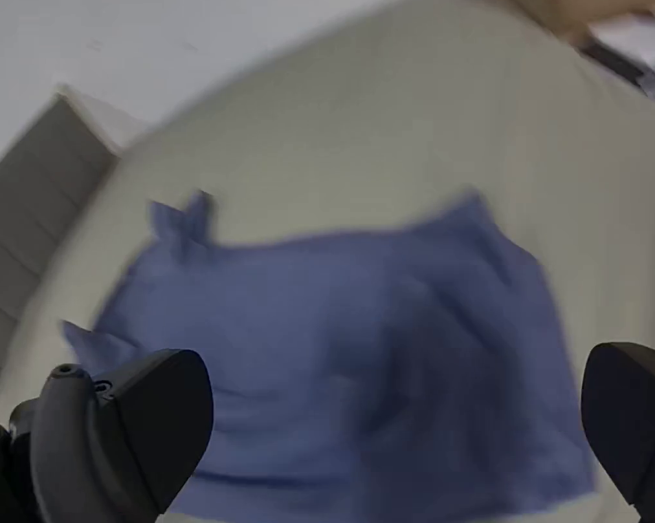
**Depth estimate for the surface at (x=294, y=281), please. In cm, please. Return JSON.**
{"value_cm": 38.2}

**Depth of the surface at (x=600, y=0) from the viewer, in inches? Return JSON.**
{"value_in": 13.0}

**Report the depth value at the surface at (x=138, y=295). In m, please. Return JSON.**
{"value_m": 0.535}

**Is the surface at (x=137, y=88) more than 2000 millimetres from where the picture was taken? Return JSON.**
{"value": false}

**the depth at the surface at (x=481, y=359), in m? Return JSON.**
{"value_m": 0.242}

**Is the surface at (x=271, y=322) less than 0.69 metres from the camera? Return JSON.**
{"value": true}

